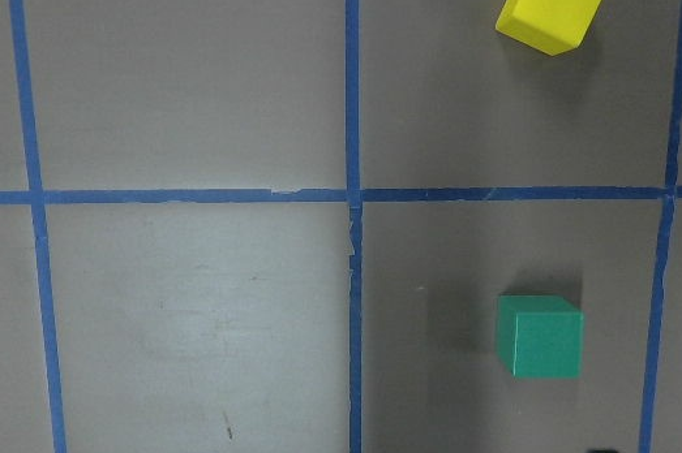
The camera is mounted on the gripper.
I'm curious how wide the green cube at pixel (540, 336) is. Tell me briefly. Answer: The width across the green cube at pixel (540, 336) works out to 6.5 centimetres.
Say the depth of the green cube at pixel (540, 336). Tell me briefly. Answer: The green cube at pixel (540, 336) sits 42.9 centimetres from the camera.
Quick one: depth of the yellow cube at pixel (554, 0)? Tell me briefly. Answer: The yellow cube at pixel (554, 0) has a depth from the camera of 38.7 centimetres.
